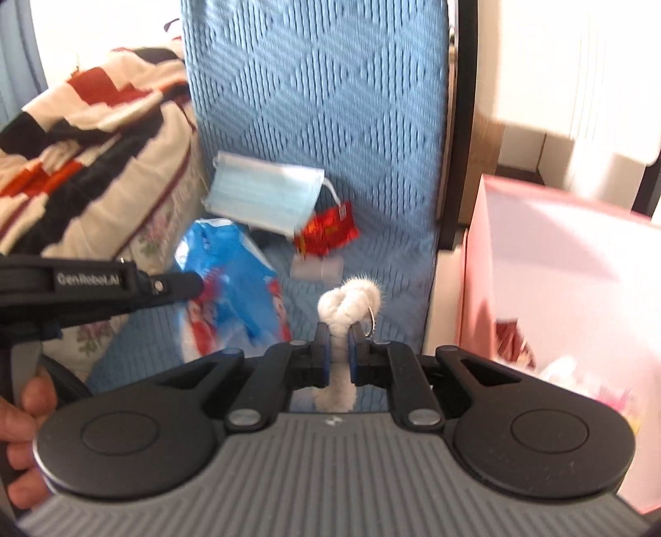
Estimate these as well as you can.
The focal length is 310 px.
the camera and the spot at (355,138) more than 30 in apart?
no
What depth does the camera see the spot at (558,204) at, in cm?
27.9 cm
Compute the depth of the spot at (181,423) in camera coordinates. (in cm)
5.0 cm
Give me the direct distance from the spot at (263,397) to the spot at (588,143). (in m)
0.375 m
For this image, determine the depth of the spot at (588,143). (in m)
0.235 m
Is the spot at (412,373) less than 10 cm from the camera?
yes
